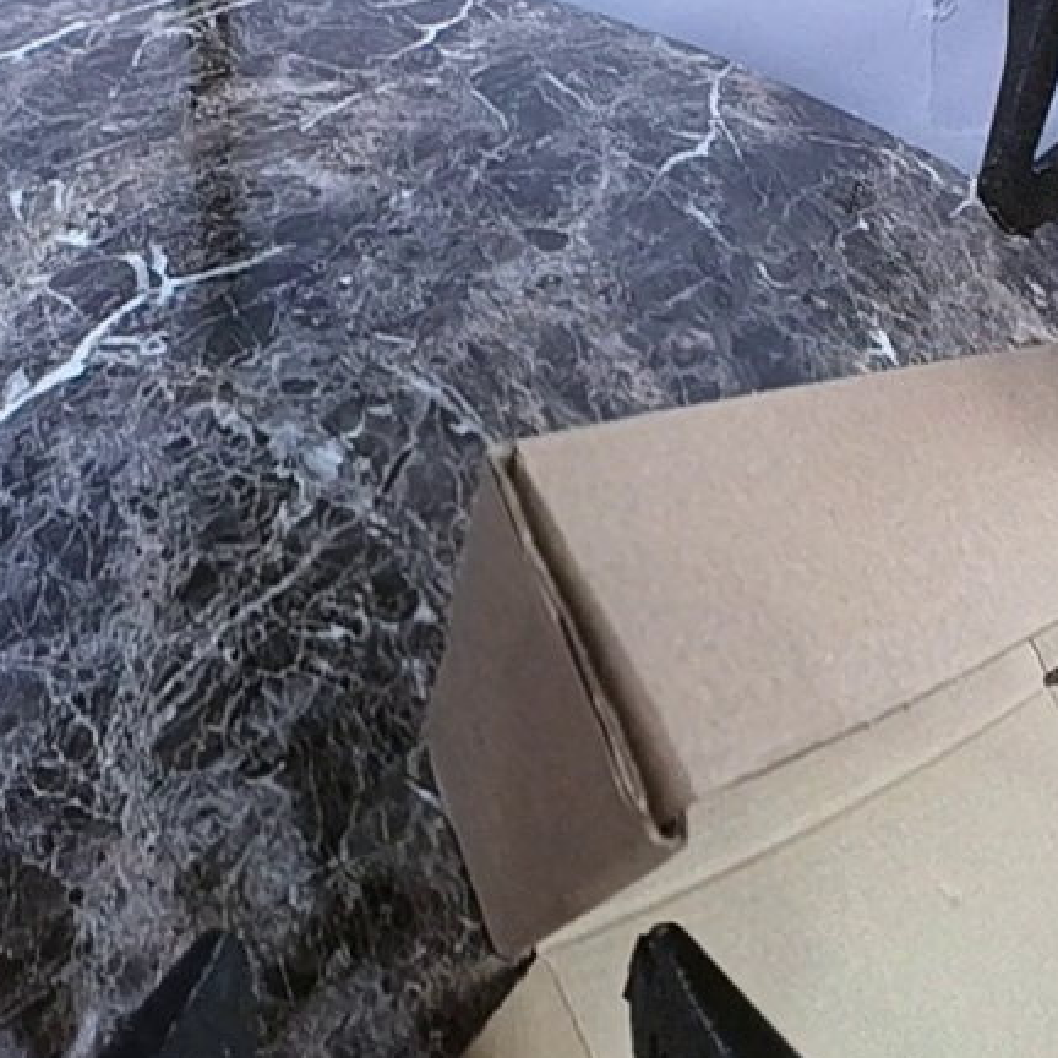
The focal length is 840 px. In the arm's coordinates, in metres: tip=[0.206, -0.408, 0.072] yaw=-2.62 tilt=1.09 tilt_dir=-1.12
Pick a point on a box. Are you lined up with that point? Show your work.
Box: at (755, 704)
Spot straight below the gripper: (408, 1012)
Offset right in the image ≈ 0.028 m
Offset up in the image ≈ 0.022 m
Image right, in the arm's axes = (cos(yaw), sin(yaw)) = (cos(-2.62), sin(-2.62)) = (-0.867, -0.498)
Image up, in the arm's axes = (-sin(yaw), cos(yaw)) = (0.498, -0.867)
Move = offset right × image right + offset up × image up = 0.028 × (-0.867, -0.498) + 0.022 × (0.498, -0.867) = (-0.013, -0.033) m
Goal = tip + move = (0.206, -0.408) + (-0.013, -0.033) = (0.193, -0.441) m
Distance to move = √((-0.013)² + (-0.033)²) = 0.035 m
Lined up (within 0.02 m)? 0.035 ≥ 0.02, so no
